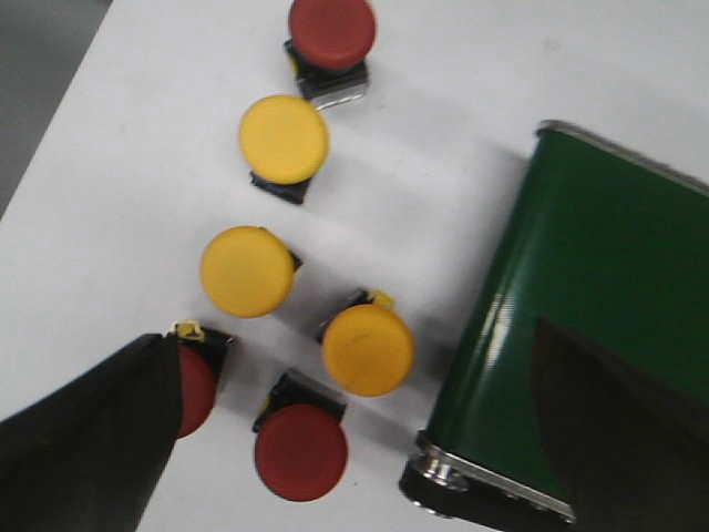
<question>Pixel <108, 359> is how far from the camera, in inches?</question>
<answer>3.6 in</answer>
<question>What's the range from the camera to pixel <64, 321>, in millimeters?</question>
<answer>290 mm</answer>
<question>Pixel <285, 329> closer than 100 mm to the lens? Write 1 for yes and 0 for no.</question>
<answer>0</answer>
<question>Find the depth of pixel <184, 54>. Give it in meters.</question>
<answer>0.303 m</answer>
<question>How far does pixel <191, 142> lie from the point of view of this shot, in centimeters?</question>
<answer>30.0 cm</answer>
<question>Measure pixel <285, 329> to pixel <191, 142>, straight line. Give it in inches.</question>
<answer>4.5 in</answer>
